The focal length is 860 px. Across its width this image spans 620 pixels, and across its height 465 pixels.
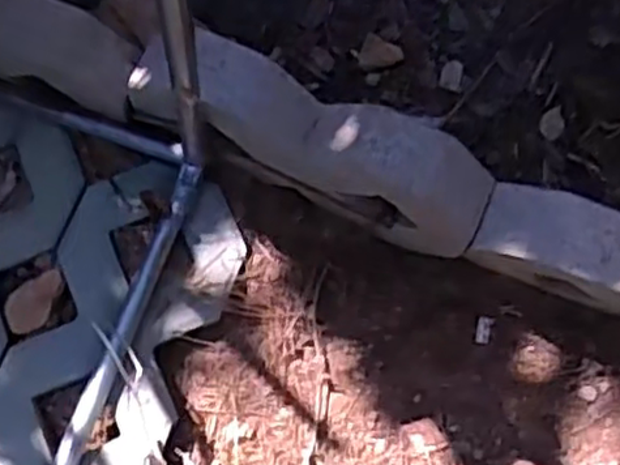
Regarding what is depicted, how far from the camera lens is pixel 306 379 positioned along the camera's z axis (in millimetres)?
937

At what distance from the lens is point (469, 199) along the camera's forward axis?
849 mm

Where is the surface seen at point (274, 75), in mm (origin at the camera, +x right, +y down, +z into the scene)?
(-35, -155, 846)

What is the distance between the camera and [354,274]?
95.9 cm

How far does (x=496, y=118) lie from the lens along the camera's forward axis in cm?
99.9

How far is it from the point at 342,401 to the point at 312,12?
0.46 m

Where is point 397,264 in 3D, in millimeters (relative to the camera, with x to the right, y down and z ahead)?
(98, 36, 963)

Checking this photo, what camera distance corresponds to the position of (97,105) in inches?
35.91

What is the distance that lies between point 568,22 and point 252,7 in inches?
14.80

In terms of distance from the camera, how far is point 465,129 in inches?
39.29

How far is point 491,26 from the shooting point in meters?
1.02

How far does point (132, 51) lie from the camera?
890 mm

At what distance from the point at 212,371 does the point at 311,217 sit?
202 millimetres

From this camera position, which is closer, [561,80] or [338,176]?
[338,176]

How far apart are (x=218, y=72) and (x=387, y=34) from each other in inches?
10.74

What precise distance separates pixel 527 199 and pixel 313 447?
0.35 m

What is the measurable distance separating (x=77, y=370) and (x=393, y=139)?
409 mm

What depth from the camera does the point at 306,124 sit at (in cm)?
86.7

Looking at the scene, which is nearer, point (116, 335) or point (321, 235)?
point (116, 335)

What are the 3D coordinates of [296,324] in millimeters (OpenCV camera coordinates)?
(-14, 101, 941)

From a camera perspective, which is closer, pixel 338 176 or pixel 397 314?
pixel 338 176
